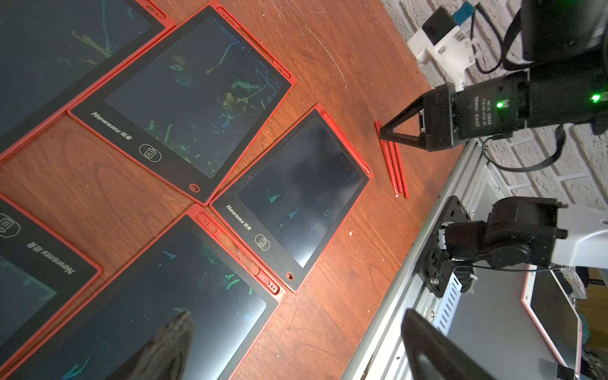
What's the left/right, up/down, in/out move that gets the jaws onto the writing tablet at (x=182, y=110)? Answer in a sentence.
0.131m left, 0.060m up and 0.191m forward to get there.
